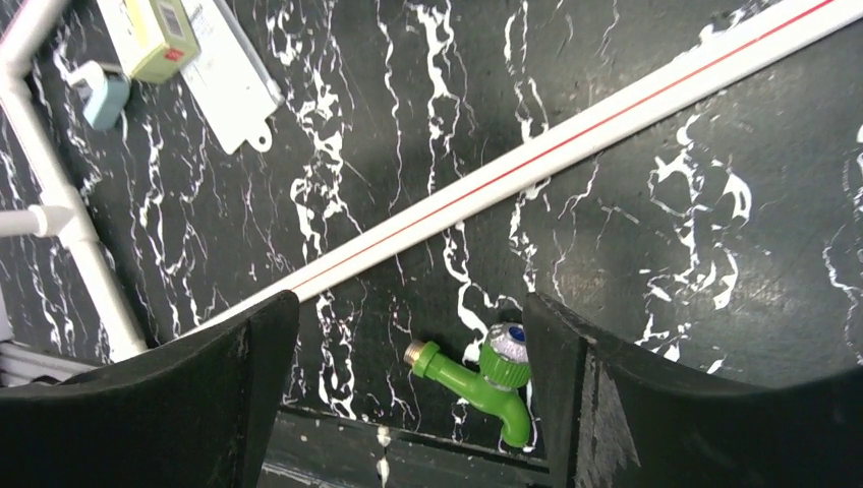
Q1. To get the long white pipe located at 798,20 sliding away from the green faucet located at 490,386, which side of it do I hit, left or right, camera view?
A1. Left.

Q2. Horizontally in the camera view, the space between the green faucet located at 490,386 and the long white pipe located at 798,20 lies on which side of the green faucet located at 490,386, left or right?
A2. Right.

Q3. Scanning upward from the bottom edge of the image, which of the green faucet located at 490,386 or the long white pipe located at 798,20 do you hit last?
A3. The long white pipe.

Q4. Which side of the photo, top or bottom, should a crop start from so that the green faucet located at 490,386 disappears before the long white pipe located at 798,20?
A4. Bottom.

